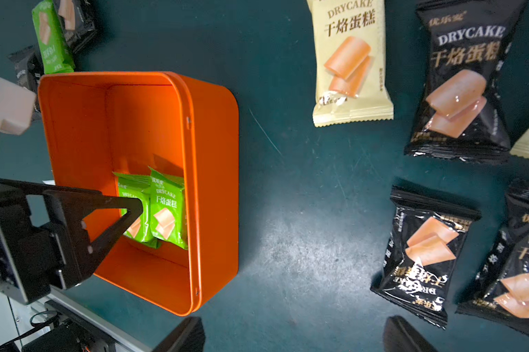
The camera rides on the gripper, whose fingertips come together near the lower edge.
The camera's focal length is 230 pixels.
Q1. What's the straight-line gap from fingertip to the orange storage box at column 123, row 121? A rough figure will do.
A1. 30 cm.

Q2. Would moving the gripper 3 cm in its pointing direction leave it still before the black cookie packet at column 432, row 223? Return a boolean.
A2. True

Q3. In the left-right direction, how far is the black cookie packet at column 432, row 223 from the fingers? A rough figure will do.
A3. 9 cm to the right.

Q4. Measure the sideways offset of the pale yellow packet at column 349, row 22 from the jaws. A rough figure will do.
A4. 3 cm to the right.

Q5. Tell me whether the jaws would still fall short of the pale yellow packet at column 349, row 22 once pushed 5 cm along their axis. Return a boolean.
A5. True

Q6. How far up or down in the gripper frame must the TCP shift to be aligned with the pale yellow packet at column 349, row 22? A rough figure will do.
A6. 12 cm up.

